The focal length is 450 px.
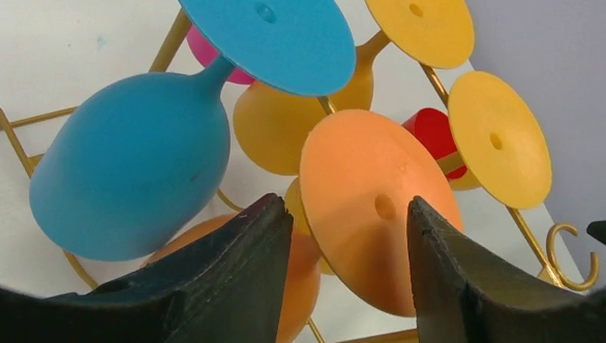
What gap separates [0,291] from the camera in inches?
1.59

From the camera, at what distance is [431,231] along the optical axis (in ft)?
0.34

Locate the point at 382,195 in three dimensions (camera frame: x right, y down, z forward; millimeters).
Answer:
(27, 8, 152)

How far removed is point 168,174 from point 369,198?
0.319ft

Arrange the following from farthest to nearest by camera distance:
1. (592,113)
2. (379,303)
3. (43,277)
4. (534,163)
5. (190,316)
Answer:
1. (592,113)
2. (43,277)
3. (534,163)
4. (379,303)
5. (190,316)

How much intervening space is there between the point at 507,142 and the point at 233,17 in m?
0.15

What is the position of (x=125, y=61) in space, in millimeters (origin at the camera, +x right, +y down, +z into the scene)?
(-189, -120, 506)

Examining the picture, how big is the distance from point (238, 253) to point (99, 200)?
0.433ft

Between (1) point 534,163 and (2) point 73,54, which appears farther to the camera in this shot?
(2) point 73,54

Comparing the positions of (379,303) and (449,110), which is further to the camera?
(449,110)

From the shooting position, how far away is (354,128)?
0.518 ft

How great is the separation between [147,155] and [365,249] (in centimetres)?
10.8

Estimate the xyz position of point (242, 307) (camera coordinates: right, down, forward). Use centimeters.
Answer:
(-1.2, 2.8, 9.6)

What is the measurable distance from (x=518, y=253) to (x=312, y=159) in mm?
707

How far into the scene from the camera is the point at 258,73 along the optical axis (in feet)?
0.45

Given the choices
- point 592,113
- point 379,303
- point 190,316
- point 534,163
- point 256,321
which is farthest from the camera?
point 592,113

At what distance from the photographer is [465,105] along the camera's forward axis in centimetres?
21.0

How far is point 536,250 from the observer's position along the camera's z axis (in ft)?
0.70

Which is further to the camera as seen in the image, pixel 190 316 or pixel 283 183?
pixel 283 183

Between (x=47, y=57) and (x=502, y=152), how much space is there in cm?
44.2

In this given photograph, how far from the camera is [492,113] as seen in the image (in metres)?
0.22

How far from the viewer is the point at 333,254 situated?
129 mm

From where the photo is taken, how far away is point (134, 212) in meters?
0.21
